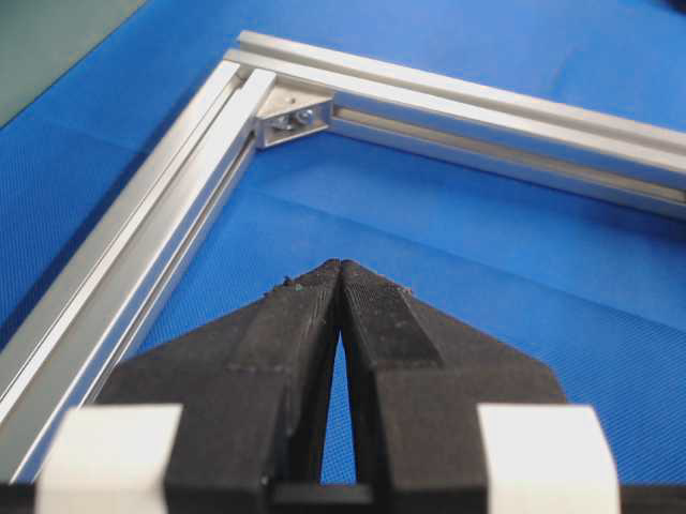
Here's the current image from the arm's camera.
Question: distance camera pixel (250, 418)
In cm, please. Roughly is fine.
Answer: 7

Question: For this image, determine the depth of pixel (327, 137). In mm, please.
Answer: 349

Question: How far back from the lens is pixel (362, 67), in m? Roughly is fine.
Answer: 0.35

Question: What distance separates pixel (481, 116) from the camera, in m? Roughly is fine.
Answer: 0.32

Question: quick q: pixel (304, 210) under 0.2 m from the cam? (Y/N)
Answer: N.

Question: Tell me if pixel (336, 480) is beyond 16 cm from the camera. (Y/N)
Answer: Y.

